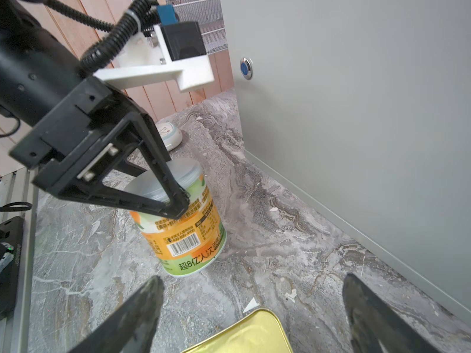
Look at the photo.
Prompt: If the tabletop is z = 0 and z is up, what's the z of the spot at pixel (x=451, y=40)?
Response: Approximately 21.8cm

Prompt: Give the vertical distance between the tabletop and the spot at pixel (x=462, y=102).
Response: Approximately 18.8cm

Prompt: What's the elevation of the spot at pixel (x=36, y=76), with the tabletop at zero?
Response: Approximately 23.4cm

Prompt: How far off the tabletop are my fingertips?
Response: Approximately 15.8cm

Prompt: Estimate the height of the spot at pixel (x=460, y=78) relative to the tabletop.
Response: Approximately 20.1cm

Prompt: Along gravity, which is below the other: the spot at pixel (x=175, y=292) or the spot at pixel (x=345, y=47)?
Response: The spot at pixel (x=175, y=292)

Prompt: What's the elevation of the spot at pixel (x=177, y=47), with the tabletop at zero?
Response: Approximately 22.9cm

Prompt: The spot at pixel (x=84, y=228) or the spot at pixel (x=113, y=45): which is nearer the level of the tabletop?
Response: The spot at pixel (x=84, y=228)

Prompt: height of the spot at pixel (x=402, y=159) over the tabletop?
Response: Approximately 13.6cm

